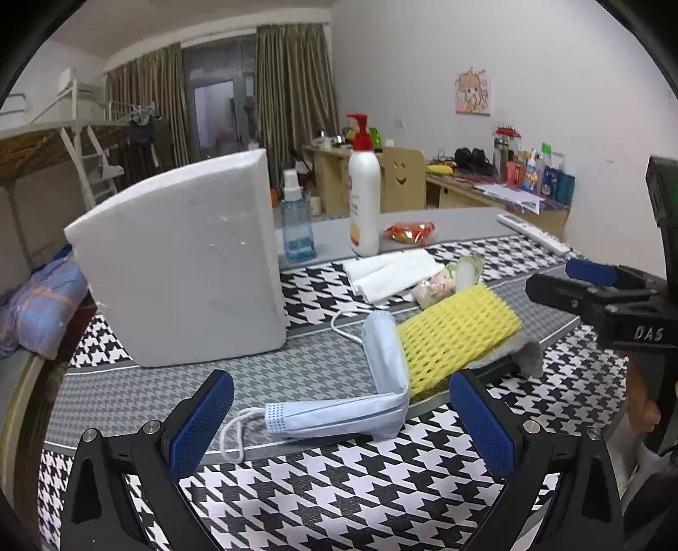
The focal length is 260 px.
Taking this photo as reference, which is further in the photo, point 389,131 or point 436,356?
point 389,131

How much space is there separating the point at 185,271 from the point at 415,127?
218.7cm

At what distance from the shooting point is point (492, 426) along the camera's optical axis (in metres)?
0.067

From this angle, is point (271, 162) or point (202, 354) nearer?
point (202, 354)

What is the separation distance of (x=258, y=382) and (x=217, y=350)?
5.0cm

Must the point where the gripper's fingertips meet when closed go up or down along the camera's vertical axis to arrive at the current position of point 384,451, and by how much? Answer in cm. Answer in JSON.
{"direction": "down", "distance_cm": 7.1}

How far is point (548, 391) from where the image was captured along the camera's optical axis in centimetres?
16.7

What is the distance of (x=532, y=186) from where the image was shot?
88.5 cm

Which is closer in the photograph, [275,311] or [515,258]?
[275,311]

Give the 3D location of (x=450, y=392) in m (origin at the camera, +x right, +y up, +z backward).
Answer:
(0.049, -0.043, -0.104)

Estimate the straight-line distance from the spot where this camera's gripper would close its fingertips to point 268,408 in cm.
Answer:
6.1

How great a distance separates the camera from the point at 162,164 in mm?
2438

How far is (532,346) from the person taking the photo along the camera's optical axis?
153 millimetres

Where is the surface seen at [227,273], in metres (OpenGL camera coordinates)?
(-0.082, 0.016, -0.176)

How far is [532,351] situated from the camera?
15.8 centimetres

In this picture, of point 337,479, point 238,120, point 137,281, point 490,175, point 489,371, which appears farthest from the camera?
point 238,120

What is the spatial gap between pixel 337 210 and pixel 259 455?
2.753 meters

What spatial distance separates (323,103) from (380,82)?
4.532ft

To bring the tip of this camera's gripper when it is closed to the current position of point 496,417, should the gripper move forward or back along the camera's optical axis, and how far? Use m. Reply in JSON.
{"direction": "back", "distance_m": 0.063}

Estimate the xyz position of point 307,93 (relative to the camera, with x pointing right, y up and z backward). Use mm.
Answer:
(-478, 2838, -2839)

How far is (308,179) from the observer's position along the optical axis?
289.6 centimetres

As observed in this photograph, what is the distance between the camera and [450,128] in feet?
4.599

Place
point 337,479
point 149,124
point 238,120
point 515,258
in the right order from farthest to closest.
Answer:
point 238,120, point 149,124, point 515,258, point 337,479

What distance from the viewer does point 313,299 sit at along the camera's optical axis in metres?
0.296

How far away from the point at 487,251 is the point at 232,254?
15.44 inches

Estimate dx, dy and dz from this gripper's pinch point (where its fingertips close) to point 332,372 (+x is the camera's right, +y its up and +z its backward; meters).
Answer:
(-0.007, -0.030, -0.081)

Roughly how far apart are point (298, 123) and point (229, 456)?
3.889 metres
